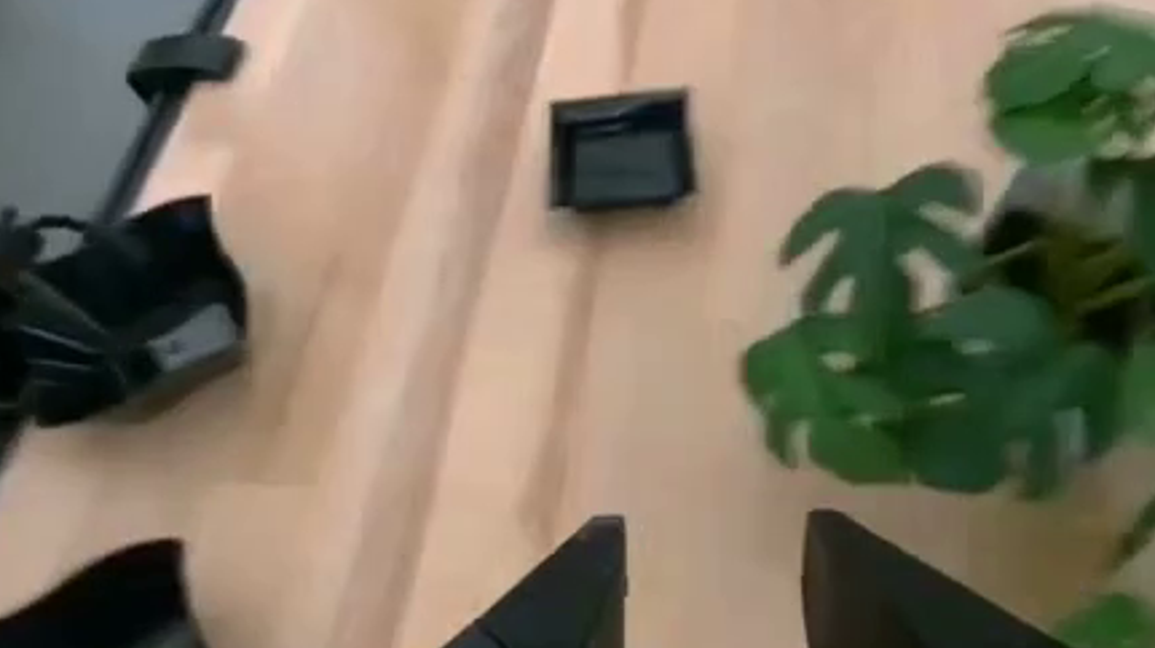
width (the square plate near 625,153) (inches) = 2.4
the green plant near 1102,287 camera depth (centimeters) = 23.7
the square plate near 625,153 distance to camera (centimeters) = 37.8
